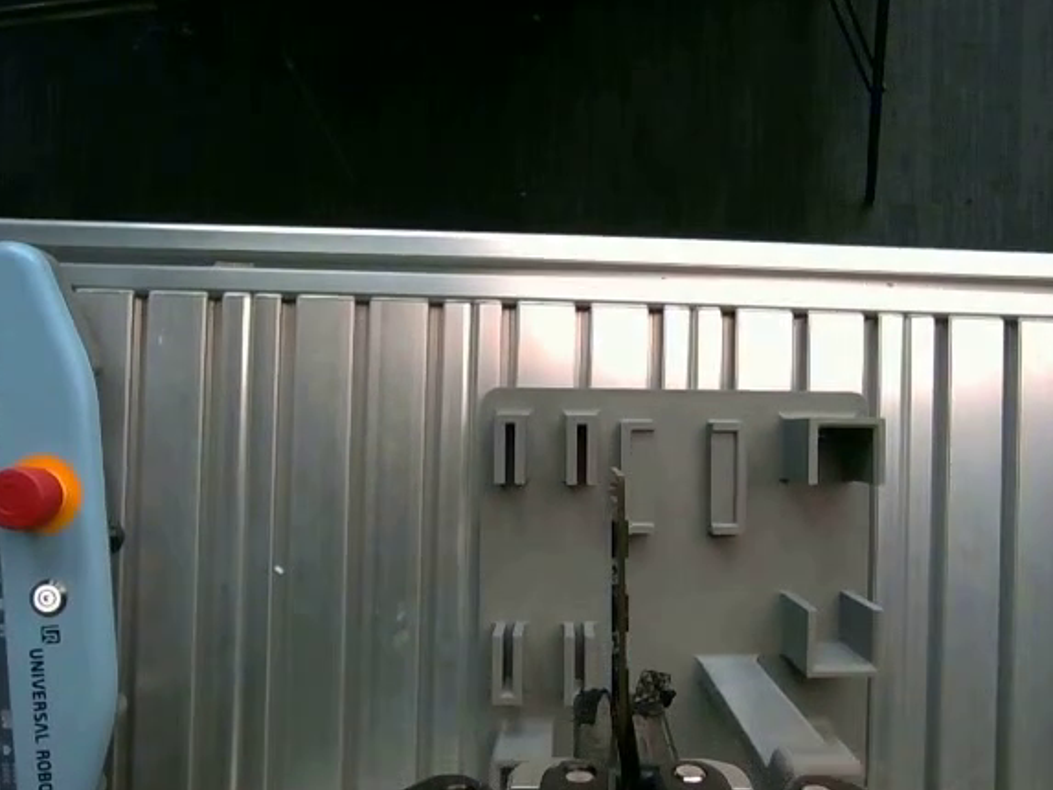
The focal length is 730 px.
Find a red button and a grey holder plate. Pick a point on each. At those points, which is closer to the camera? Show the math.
Red button: at (22, 493), depth ≈ 32.4 cm
Grey holder plate: at (721, 599), depth ≈ 38.6 cm
Depths: 32.4 < 38.6
Answer: red button
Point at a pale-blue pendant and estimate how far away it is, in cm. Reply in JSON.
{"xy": [50, 741], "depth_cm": 34.4}
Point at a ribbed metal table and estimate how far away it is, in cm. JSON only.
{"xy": [317, 517], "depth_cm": 38.5}
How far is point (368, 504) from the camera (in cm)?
38.6
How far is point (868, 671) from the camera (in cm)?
34.8
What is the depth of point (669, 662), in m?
0.385
